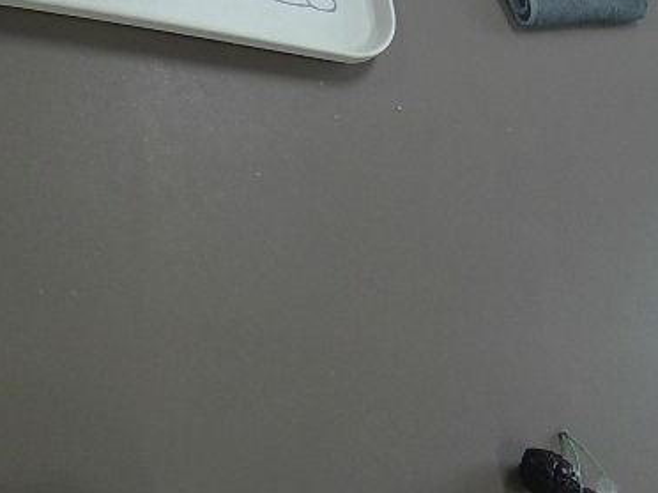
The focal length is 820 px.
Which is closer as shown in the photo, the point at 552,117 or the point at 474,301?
the point at 474,301

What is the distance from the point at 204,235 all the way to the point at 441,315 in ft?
0.410

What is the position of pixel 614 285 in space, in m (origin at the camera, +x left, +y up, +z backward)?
(-0.160, -0.022, -0.472)

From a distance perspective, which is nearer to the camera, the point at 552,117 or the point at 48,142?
the point at 48,142

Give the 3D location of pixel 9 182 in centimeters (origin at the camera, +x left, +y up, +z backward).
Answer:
(12.8, 2.6, -32.3)

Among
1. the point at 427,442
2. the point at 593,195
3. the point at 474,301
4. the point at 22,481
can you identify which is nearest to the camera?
the point at 22,481

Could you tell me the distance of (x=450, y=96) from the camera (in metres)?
0.464

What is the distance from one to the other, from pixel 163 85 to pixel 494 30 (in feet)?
0.738

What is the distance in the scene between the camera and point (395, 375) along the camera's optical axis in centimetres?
37.9

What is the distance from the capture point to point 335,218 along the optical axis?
0.395 metres

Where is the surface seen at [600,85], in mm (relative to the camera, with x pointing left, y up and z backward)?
(-172, 102, -534)

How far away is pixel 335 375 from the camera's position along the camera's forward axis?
0.363 meters

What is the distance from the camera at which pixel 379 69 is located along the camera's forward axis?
445 mm

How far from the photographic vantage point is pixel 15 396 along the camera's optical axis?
29.5 cm

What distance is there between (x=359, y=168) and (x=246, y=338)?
0.372ft

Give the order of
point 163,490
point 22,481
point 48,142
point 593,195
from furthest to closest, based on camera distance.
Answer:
point 593,195 > point 48,142 > point 163,490 > point 22,481

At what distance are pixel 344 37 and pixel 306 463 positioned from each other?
22.4 centimetres

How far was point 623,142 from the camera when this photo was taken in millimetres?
523

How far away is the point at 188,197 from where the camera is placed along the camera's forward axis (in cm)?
36.0

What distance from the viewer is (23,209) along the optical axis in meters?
0.322

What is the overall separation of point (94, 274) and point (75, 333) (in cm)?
2.6

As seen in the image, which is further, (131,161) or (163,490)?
(131,161)

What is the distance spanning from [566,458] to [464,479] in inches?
2.51
